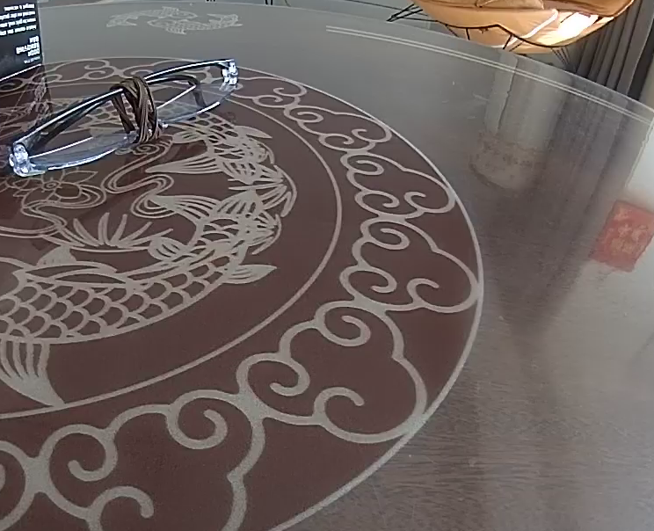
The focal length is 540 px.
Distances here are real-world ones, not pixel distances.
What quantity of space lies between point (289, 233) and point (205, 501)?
0.347ft

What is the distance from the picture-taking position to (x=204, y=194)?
0.207 meters

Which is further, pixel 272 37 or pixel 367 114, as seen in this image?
pixel 272 37

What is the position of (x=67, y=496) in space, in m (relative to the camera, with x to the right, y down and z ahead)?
(-0.059, 0.052, 0.106)

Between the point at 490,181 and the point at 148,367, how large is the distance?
0.190 meters

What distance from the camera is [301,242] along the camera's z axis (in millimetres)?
192

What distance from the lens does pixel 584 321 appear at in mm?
192

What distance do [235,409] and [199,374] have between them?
0.015 m

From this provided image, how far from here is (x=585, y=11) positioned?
172.3 centimetres

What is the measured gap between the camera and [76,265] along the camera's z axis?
0.544 feet

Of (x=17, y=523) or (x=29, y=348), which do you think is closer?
(x=17, y=523)

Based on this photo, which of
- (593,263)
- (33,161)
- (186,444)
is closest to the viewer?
(186,444)

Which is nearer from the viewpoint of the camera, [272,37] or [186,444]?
[186,444]

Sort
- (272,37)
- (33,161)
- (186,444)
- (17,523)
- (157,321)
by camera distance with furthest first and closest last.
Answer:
(272,37), (33,161), (157,321), (186,444), (17,523)

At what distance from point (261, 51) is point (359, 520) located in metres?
0.325

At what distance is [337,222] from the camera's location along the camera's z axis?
0.205 metres

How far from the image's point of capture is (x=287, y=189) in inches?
8.58

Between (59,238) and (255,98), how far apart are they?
0.150 meters

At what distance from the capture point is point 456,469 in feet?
0.434

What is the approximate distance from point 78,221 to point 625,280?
0.230 meters

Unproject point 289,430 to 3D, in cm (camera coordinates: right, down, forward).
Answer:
(-0.9, 4.1, 13.2)

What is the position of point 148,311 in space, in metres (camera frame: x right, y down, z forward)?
(-0.053, 0.013, 0.155)

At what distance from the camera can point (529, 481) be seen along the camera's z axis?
13.3 centimetres
